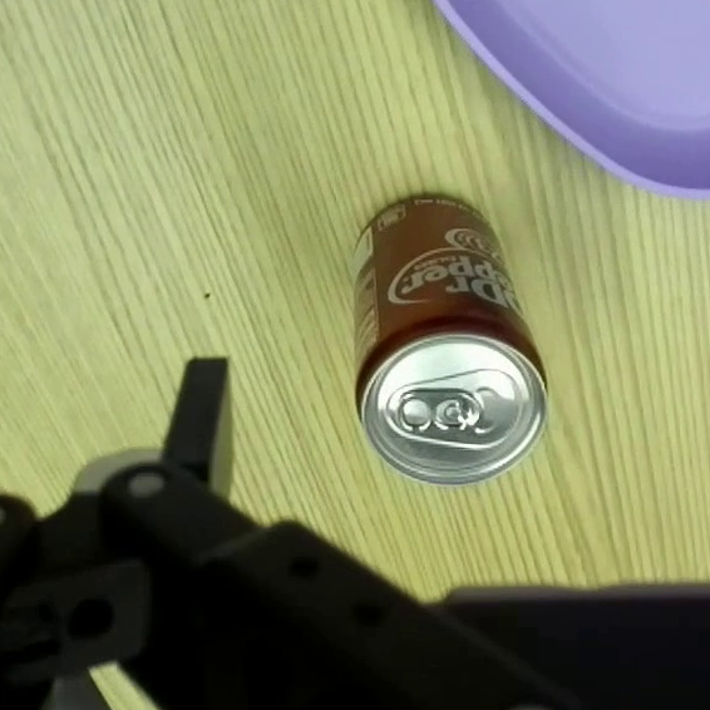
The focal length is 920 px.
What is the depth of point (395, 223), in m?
0.328
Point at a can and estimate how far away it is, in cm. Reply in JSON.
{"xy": [450, 388], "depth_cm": 26.6}
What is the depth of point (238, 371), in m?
0.385
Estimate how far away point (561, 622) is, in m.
0.089
